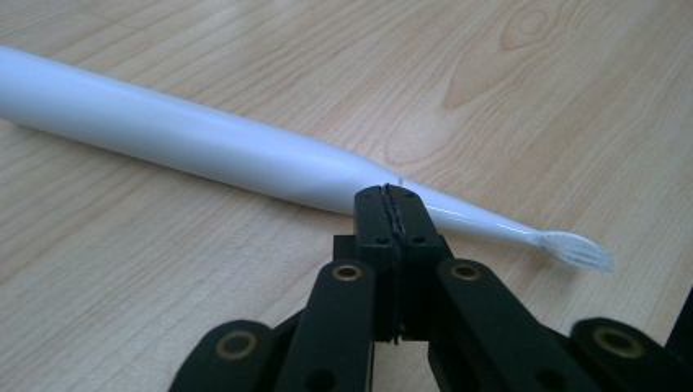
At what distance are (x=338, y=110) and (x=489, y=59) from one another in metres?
0.088

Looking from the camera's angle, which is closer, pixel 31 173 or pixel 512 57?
pixel 31 173

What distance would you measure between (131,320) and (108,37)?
12.5 cm

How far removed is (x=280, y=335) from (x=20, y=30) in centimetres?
18.3

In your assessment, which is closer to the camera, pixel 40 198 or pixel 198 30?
pixel 40 198

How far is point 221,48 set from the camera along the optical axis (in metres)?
0.163

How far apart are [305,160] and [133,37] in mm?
106

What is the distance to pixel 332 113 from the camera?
15.8 centimetres

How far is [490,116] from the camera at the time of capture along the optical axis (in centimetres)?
17.0

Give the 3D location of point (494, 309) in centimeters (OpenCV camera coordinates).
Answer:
(2.5, 1.9, 6.1)

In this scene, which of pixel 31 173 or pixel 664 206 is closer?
pixel 31 173

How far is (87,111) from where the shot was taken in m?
0.120

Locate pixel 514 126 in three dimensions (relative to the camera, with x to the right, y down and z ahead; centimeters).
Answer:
(8.0, -3.3, 16.9)

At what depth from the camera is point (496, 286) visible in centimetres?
6.7

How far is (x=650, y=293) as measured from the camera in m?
0.145

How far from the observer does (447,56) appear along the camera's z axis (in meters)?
0.181

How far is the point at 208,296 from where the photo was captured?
12.2 cm

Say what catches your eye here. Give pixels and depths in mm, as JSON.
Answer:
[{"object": "toothbrush", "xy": [203, 142], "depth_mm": 122}]
